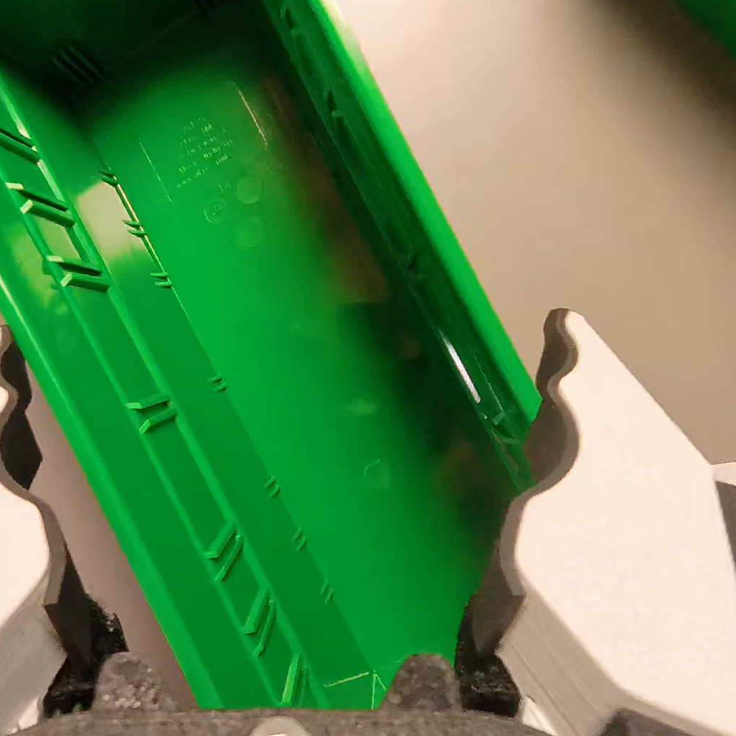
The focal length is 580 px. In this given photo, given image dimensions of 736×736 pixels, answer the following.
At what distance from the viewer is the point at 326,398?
24.1 centimetres

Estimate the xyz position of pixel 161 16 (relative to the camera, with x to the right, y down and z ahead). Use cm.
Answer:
(-8.3, -13.8, 21.6)

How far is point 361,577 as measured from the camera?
0.822ft

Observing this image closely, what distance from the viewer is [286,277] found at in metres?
0.234

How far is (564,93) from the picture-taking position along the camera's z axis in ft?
0.905

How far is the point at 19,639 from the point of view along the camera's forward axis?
0.196 feet

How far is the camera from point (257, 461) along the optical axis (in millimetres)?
239

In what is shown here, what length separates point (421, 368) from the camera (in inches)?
9.30

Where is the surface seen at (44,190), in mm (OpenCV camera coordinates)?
(-105, -57, 171)

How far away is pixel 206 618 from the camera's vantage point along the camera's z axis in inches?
5.97

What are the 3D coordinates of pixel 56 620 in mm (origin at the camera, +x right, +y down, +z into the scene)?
(-38, 31, 65)

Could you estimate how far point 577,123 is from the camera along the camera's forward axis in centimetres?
27.8
